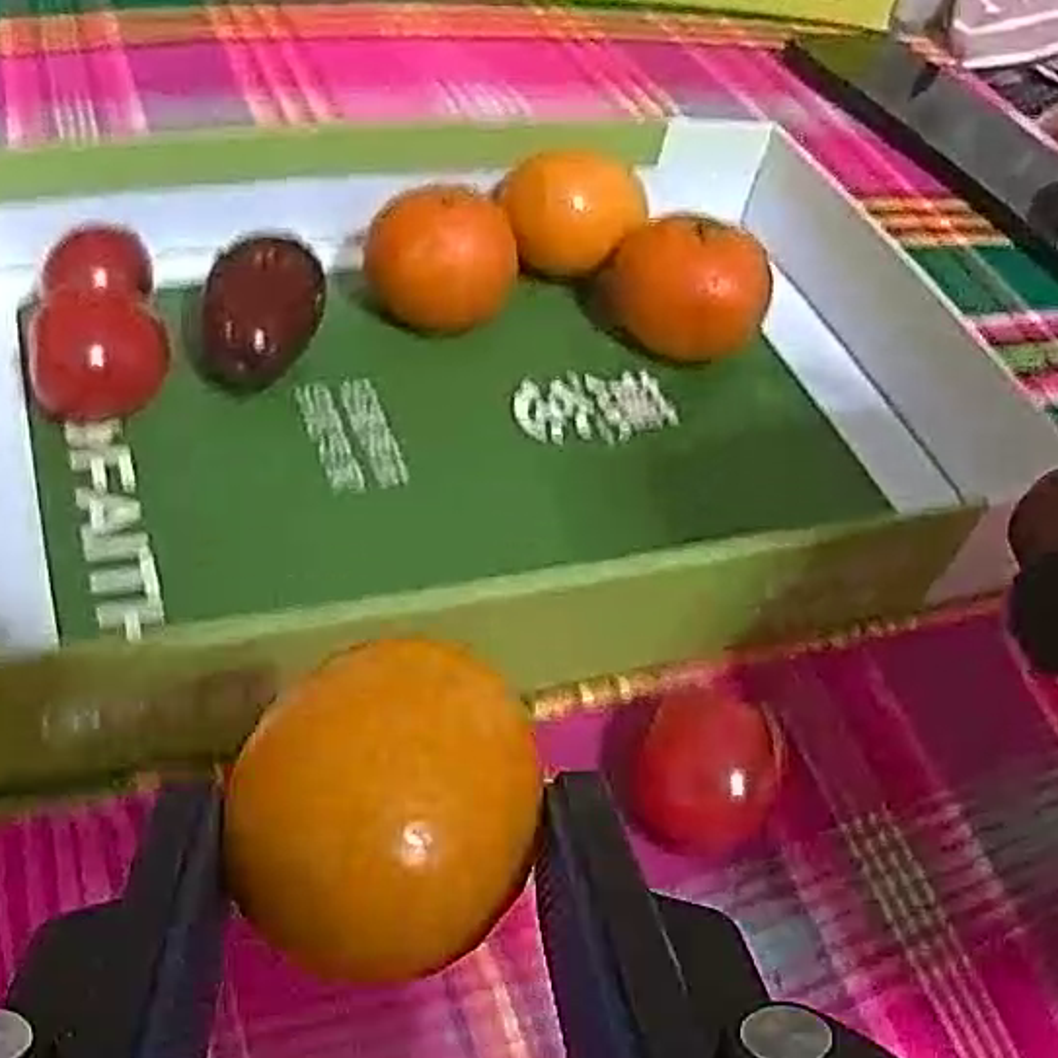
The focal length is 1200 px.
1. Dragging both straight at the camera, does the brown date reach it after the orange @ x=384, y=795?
yes
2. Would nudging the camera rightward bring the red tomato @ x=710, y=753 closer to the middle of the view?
yes
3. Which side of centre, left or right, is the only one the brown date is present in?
left
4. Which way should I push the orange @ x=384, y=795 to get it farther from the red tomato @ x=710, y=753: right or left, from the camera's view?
left
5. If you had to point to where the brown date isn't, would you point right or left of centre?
right
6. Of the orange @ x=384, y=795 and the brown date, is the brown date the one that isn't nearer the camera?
yes
